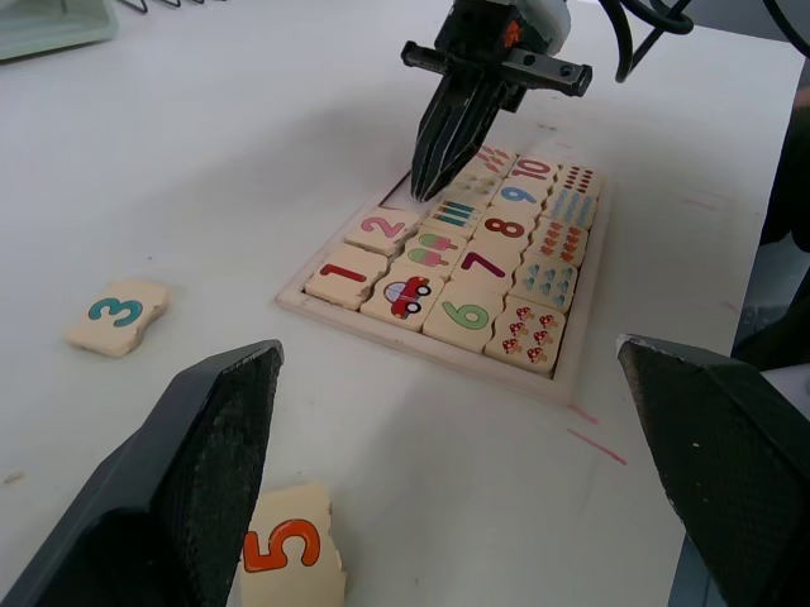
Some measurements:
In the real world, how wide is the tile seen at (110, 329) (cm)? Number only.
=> 3.7
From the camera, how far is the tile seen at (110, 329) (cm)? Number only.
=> 19.6
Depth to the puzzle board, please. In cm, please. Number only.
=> 23.3
